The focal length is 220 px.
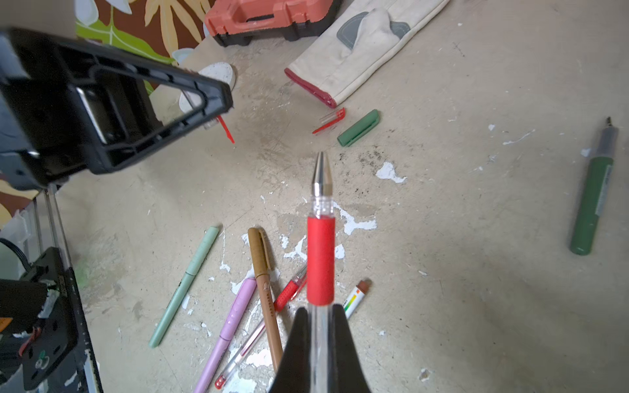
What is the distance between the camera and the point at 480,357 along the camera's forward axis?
16.2 cm

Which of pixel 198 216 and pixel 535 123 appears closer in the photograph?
pixel 535 123

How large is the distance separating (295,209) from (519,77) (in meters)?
0.280

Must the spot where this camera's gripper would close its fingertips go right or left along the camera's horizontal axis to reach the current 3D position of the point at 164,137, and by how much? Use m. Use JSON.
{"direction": "left", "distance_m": 0.094}

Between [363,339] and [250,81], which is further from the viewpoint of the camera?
[250,81]

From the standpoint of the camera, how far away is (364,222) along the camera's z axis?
22.9 cm

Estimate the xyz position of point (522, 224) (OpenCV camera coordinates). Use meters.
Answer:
(0.176, 0.022, 0.186)

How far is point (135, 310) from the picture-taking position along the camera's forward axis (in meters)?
0.280

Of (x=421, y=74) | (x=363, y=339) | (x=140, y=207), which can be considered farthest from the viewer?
(x=140, y=207)

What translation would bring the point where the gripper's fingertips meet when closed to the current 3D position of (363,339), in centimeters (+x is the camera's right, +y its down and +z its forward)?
(4.3, 6.4, 9.4)

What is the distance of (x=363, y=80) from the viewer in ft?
0.987

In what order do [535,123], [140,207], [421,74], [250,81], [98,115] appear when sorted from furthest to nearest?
[250,81] > [140,207] > [421,74] > [535,123] > [98,115]

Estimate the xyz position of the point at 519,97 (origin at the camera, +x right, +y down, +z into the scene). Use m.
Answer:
(0.215, -0.096, 0.230)

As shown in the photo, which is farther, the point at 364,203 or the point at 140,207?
the point at 140,207

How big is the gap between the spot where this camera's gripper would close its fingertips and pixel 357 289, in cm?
11.2

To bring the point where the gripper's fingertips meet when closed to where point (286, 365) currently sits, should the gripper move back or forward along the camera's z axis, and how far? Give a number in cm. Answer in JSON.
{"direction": "back", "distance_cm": 3.0}

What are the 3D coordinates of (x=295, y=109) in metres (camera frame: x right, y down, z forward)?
(-0.026, -0.121, 0.331)

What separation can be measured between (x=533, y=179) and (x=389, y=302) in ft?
0.538

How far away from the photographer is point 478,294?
0.580 feet

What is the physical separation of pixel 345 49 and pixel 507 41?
19.9 centimetres

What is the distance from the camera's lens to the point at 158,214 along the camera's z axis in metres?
0.337

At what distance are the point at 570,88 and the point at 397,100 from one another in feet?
0.525

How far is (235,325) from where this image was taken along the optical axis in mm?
223

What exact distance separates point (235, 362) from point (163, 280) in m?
0.145

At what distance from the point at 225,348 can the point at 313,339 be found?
0.623 feet

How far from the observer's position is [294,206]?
0.869 feet

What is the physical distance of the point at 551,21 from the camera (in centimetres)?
25.5
